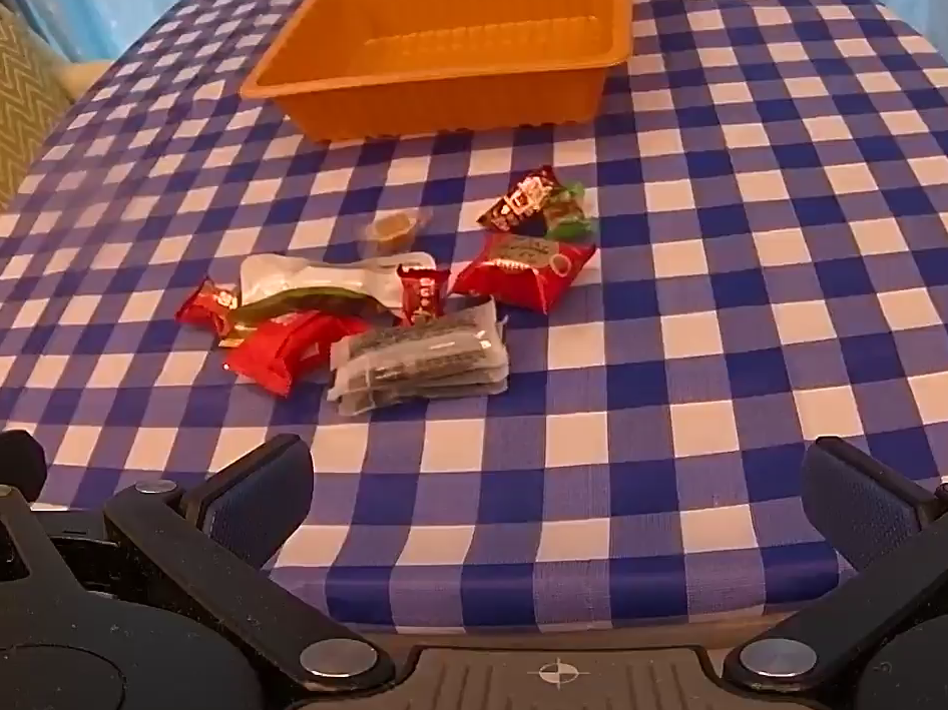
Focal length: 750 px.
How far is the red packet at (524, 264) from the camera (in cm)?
38.6
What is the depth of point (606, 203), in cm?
44.7
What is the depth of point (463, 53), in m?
0.610
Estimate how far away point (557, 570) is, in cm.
26.8
